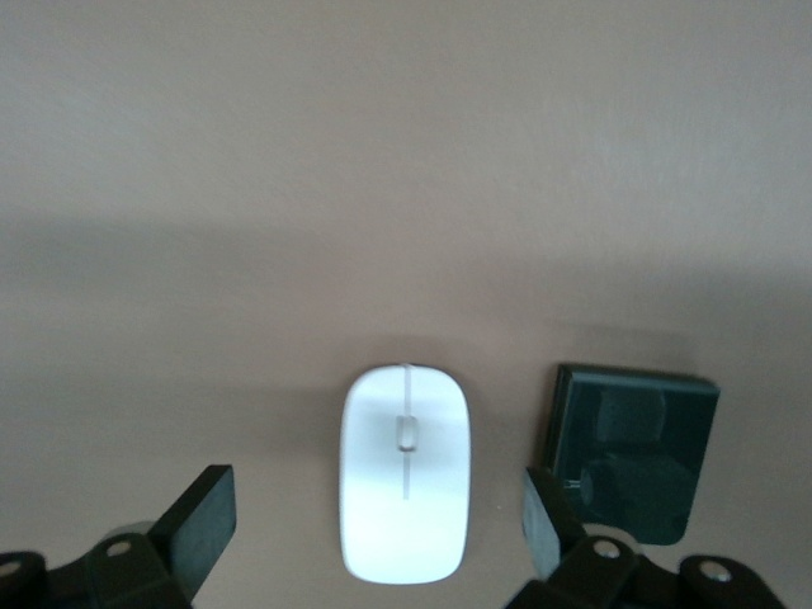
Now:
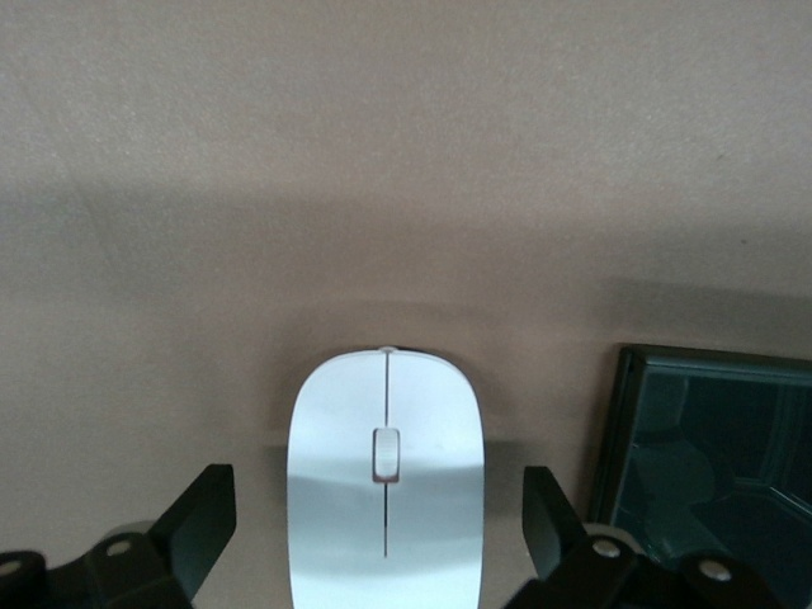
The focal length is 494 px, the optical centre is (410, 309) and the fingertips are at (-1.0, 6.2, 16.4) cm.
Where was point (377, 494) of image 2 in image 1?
[400, 460]
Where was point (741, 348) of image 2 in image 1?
[637, 366]
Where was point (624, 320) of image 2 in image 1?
[561, 345]
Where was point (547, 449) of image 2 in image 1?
[509, 436]
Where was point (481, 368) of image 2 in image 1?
[467, 378]
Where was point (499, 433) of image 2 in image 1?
[479, 423]
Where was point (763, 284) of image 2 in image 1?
[651, 325]
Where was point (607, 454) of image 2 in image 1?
[550, 440]
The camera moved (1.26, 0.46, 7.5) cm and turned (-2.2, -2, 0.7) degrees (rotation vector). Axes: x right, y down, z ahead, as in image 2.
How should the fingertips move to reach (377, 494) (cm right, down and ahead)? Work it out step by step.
Match in image 1: (400, 460)
Lens distortion: small
Without the rotation = (400, 460) rotated by (2.2, 2, -0.7) degrees = (419, 439)
Disparity in y = 439 - 494 = -55 px
Pixels from centre = 439 - 309 = 130 px
Depth = (focal length * move down - pixels from centre * move ahead) / disparity = (494 * 0.46 - 130 * 7.5) / (-55) = (227.24 - 975) / (-55) = -747.76 / (-55) = 13.6 cm
Right of the camera = (x - centre x) * depth / focal length = (377 - 410) * 13.6 / 494 = -0.9 cm
Down from the camera = (y - centre y) * depth / focal length = (494 - 309) * 13.6 / 494 = 5.1 cm
From the fingertips = (right, down, depth) - fingertips = (-0.9, 5.1, 13.6) - (-1.0, 6.2, 16.4) = (0.1, -1.1, -2.8) cm
Between the fingers? maybe
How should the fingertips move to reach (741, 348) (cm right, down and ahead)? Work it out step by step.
Match in image 1: (637, 366)
Lens distortion: small
Without the rotation = (637, 366) rotated by (2.2, 2, -0.7) degrees = (658, 345)
Disparity in x = 658 - 741 = -83 px
Pixels from centre = 658 - 410 = 248 px
Depth = (focal length * move right - pixels from centre * move ahead) / disparity = (494 * 1.26 - 248 * 7.5) / (-83) = (622.44 - 1860) / (-83) = -1237.56 / (-83) = 14.9 cm
Right of the camera = (x - centre x) * depth / focal length = (741 - 410) * 14.9 / 494 = 10.0 cm
Down from the camera = (y - centre y) * depth / focal length = (348 - 309) * 14.9 / 494 = 1.2 cm
From the fingertips = (right, down, depth) - fingertips = (10.0, 1.2, 14.9) - (-1.0, 6.2, 16.4) = (11.0, -5.0, -1.5) cm
Between the fingers? no
